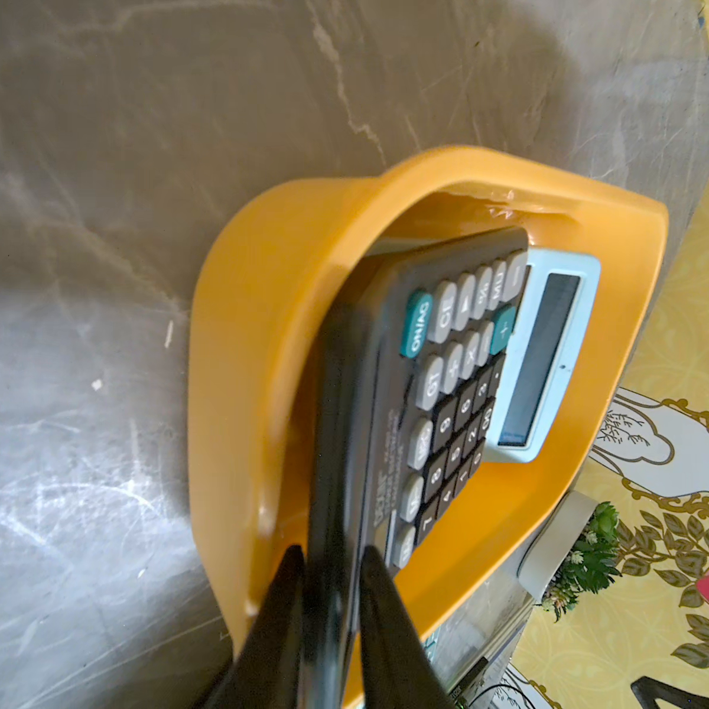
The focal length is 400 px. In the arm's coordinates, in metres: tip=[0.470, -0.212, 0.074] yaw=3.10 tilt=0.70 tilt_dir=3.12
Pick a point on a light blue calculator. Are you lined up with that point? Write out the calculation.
Light blue calculator: at (549, 344)
Going straight down, the gripper lands at: (208, 431)
Gap right in the image ≈ 0.174 m
Gap up in the image ≈ -0.008 m, ignoring height (the point only appears above the landing spot because of the viewpoint)
Image right, in the arm's axes = (cos(yaw), sin(yaw)) = (cos(3.10), sin(3.10)) = (-0.999, 0.042)
Image up, in the arm's axes = (-sin(yaw), cos(yaw)) = (-0.042, -0.999)
Move = gap right × image right + gap up × image up = 0.174 × (-0.999, 0.042) + (-0.008) × (-0.042, -0.999) = (-0.173, 0.015) m
Goal = tip + move = (0.470, -0.212) + (-0.173, 0.015) = (0.297, -0.197) m
Length of the move = √((-0.173)² + 0.015²) = 0.174 m
Lined up (within 0.02 m)? 0.174 ≥ 0.02, so no
